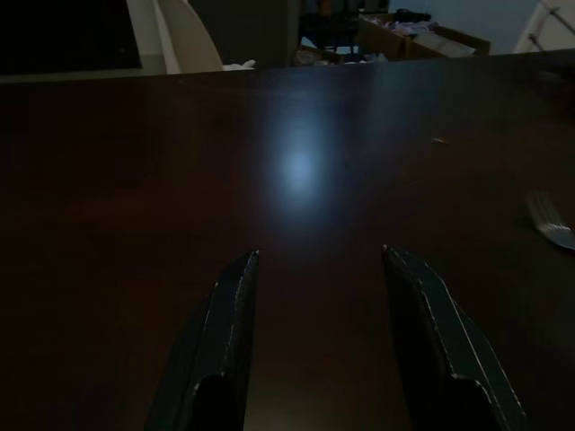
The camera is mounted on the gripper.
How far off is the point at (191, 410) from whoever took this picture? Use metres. 0.061 m
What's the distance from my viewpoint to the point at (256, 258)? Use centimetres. 10.3 cm
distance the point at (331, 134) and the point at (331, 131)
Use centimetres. 0.6 cm
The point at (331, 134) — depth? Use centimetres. 42.5 cm
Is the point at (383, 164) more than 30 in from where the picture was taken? No
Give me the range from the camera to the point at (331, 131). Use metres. 0.430 m
